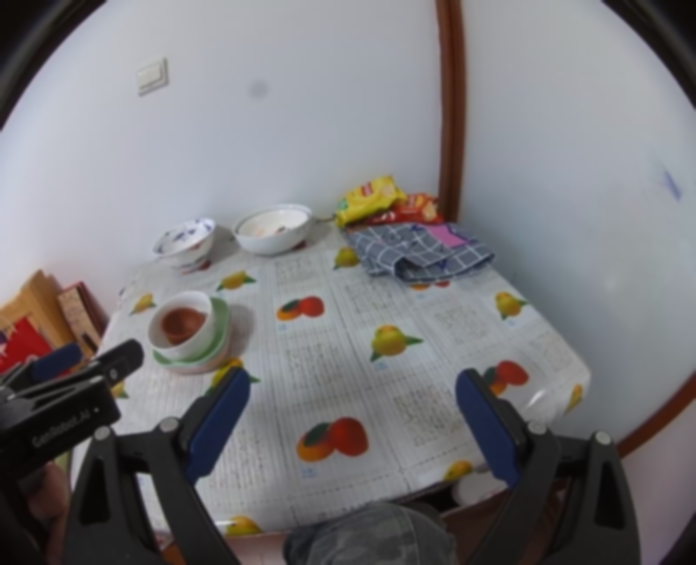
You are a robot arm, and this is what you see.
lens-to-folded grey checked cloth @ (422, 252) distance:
54.1 cm
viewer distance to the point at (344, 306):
46.3 cm
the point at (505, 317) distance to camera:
42.2 cm
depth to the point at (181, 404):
30.6 cm
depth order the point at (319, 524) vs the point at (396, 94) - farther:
The point at (396, 94)
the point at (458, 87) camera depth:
54.9 cm
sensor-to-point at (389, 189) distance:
61.6 cm
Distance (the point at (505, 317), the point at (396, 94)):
63.8 cm
